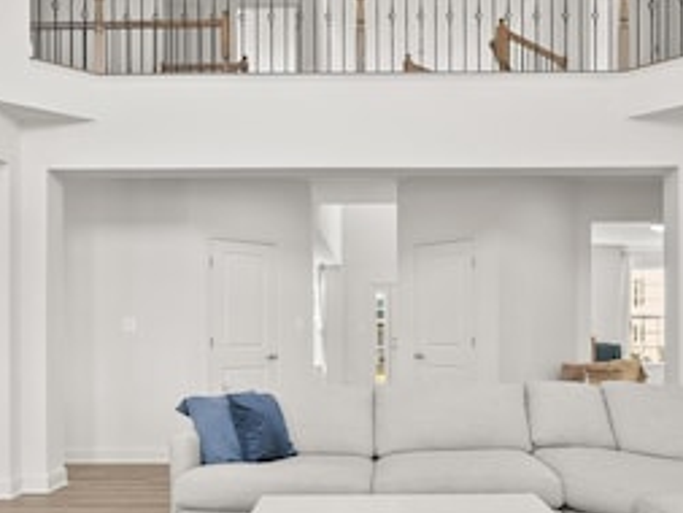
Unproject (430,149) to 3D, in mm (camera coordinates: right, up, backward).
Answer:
(676, 756, -5273)

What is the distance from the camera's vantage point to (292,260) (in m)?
7.04

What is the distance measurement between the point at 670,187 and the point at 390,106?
7.19 feet

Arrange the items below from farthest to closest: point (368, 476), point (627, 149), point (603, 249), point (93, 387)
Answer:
point (603, 249) > point (93, 387) > point (627, 149) > point (368, 476)

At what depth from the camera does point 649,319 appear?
12385 mm

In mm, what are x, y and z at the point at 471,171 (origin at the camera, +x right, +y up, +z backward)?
(992, 608, -5329)

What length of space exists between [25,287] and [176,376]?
5.42ft

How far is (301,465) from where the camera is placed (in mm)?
3485

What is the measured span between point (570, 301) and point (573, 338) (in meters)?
0.39

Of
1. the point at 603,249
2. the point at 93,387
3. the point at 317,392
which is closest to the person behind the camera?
the point at 317,392

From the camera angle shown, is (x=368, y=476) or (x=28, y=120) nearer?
(x=368, y=476)

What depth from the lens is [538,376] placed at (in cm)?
676

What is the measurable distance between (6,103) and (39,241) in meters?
0.98

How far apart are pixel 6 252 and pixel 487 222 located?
4.29m

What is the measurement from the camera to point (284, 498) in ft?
9.66

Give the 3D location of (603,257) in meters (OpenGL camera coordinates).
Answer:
(4.69, -0.09, -12.31)

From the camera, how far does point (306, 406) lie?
4073 millimetres

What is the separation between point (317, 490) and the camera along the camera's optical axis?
3.29 meters

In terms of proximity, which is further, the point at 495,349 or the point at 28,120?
the point at 495,349

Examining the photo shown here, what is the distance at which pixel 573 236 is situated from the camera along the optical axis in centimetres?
710

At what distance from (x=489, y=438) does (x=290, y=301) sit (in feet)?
11.1

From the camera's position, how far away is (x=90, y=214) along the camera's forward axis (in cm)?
661

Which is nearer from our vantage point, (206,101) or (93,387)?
(206,101)
